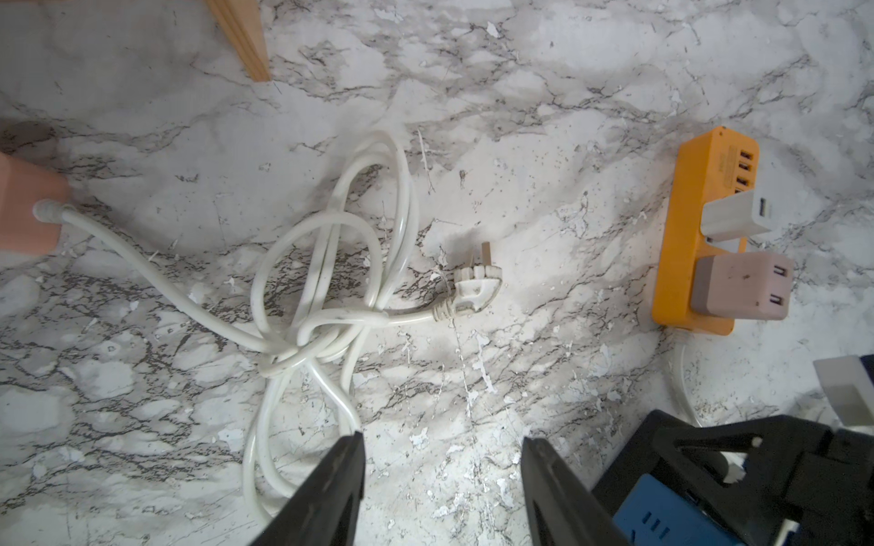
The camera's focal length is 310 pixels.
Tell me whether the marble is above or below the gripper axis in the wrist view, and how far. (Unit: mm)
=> 99 up
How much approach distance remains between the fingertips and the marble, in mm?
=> 236
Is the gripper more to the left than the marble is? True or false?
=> true
